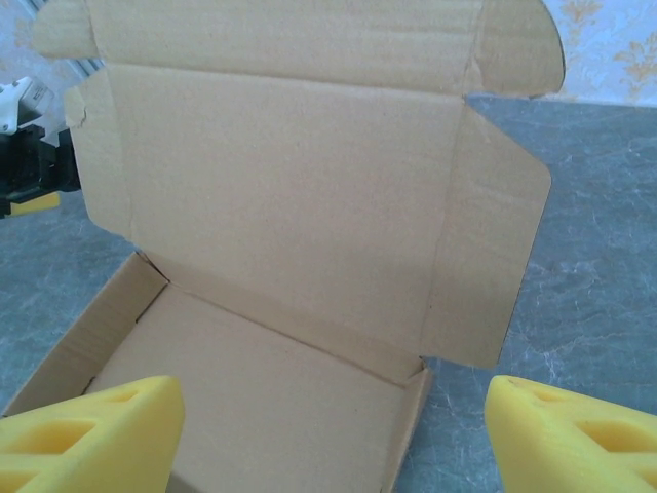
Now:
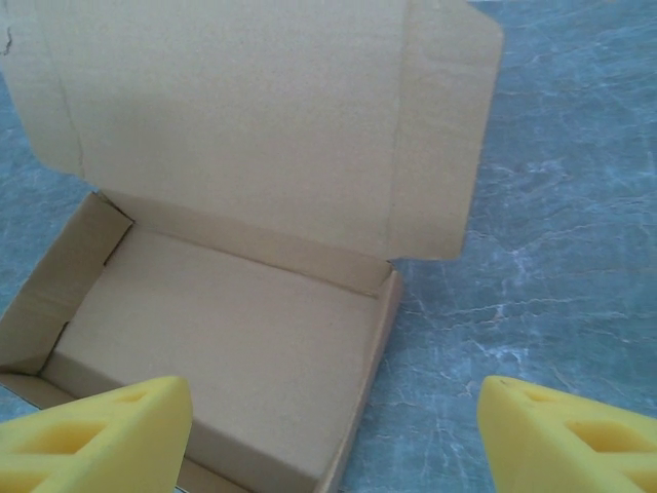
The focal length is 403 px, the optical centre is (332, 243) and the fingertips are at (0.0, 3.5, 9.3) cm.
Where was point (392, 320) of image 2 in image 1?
[419, 414]
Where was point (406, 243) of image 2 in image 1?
[440, 344]
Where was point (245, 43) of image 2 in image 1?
[301, 146]
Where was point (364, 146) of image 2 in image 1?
[406, 249]
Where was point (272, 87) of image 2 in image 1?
[321, 186]
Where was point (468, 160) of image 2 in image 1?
[510, 281]
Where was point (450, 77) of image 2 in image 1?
[497, 204]
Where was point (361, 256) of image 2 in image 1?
[393, 348]
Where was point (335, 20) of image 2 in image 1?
[388, 138]
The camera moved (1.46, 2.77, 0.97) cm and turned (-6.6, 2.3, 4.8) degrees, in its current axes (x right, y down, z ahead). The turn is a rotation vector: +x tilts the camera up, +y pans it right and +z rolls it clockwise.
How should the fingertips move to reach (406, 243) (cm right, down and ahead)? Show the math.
In image 1: (440, 344)
Lens distortion: small
With the camera's turn undone = (440, 344) rotated by (6.6, -2.3, -4.8) degrees = (427, 287)
Disparity in y = 287 - 243 = 44 px
Pixels from centre = 287 - 243 = 44 px
Depth = (focal length * move down - pixels from centre * move ahead) / disparity = (403 * 2.77 - 44 * 0.97) / 44 = (1116.31 - 42.68) / 44 = 1073.63 / 44 = 24.4 cm
Right of the camera = (x - centre x) * depth / focal length = (406 - 332) * 24.4 / 403 = 4.5 cm
Down from the camera = (y - centre y) * depth / focal length = (243 - 243) * 24.4 / 403 = 0.0 cm
From the fingertips = (right, down, depth) - fingertips = (4.5, 0.0, 24.4) - (0.0, 3.5, 9.3) = (4.5, -3.5, 15.1) cm
Between the fingers? no
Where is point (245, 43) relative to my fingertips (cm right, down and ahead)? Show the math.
In image 1: (301, 146)
Lens distortion: small
With the camera's turn undone = (301, 146) rotated by (6.6, -2.3, -4.8) degrees = (273, 99)
Disparity in y = 99 - 43 = 56 px
Pixels from centre = 99 - 243 = -144 px
Depth = (focal length * move down - pixels from centre * move ahead) / disparity = (403 * 2.77 - (-144) * 0.97) / 56 = (1116.31 - (-139.68)) / 56 = 1255.99 / 56 = 22.4 cm
Right of the camera = (x - centre x) * depth / focal length = (245 - 332) * 22.4 / 403 = -4.8 cm
Down from the camera = (y - centre y) * depth / focal length = (43 - 243) * 22.4 / 403 = -11.1 cm
From the fingertips = (right, down, depth) - fingertips = (-4.8, -11.1, 22.4) - (0.0, 3.5, 9.3) = (-4.8, -14.6, 13.1) cm
Between the fingers? no
